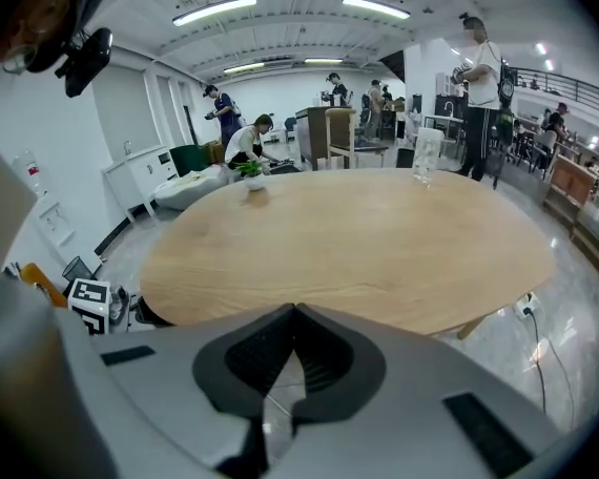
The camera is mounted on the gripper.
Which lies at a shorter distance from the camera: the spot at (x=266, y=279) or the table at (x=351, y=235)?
The spot at (x=266, y=279).
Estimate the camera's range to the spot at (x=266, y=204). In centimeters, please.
The camera is 35.7 centimeters from the spot at (x=266, y=204).
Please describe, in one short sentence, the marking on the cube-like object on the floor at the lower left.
It has a blocky black-and-white square marker pattern on it.
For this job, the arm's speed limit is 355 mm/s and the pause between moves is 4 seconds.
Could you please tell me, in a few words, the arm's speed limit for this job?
355 mm/s
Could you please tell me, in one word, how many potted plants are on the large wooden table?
One
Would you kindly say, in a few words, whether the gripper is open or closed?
Closed, tips together
